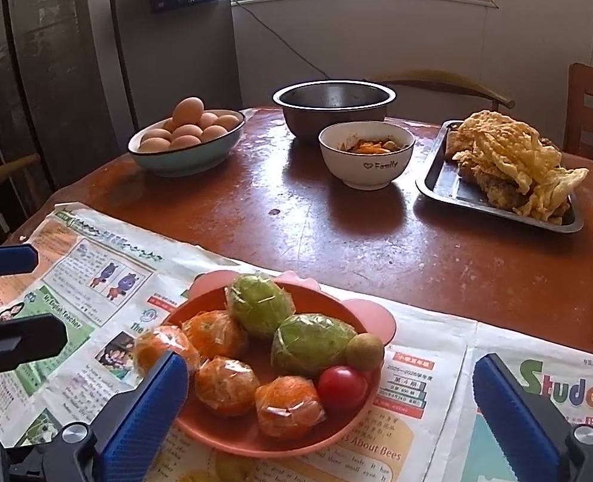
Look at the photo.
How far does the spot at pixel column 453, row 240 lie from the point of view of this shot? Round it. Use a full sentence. The distance from the camera to the spot at pixel column 453, row 240 is 14 in.
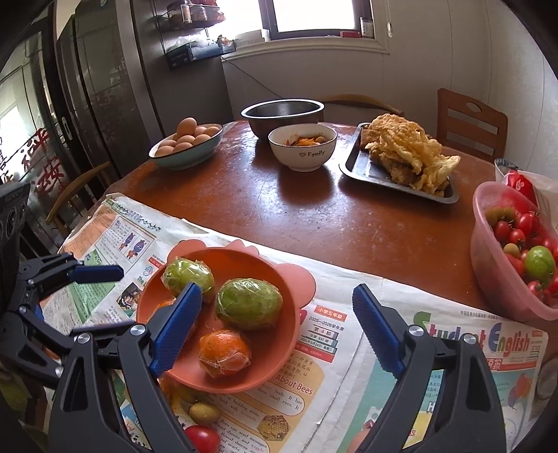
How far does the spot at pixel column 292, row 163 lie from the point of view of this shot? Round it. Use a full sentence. The distance from the camera to the spot at pixel column 292, row 163 is 13 in.
